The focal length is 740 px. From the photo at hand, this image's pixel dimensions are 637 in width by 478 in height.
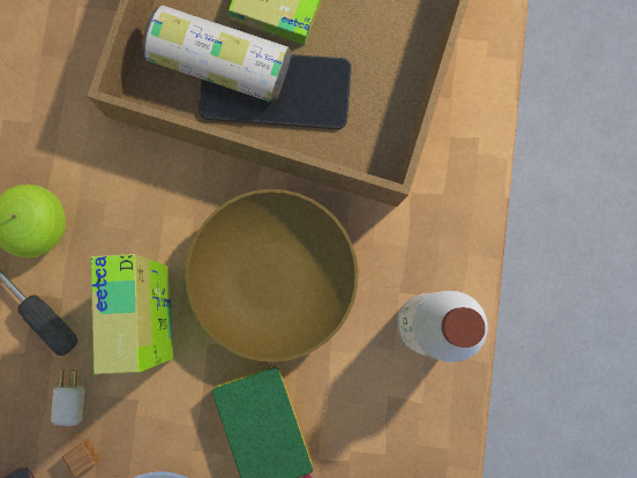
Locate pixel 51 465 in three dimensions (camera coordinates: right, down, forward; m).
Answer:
(-0.256, 0.218, 0.693)

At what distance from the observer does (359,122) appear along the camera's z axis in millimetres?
734

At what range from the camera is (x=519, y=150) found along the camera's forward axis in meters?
1.51

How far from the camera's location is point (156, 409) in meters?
0.70

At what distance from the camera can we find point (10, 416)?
696mm

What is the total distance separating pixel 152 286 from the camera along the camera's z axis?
0.62 metres

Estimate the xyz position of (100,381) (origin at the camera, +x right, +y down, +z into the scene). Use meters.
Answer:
(-0.210, 0.138, 0.703)

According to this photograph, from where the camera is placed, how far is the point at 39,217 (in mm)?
657

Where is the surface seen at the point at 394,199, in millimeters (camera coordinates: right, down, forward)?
(69, -37, 695)

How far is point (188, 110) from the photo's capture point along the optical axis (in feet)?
2.39

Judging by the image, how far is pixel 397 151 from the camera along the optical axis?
732 mm

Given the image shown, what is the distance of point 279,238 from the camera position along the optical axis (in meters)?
0.72
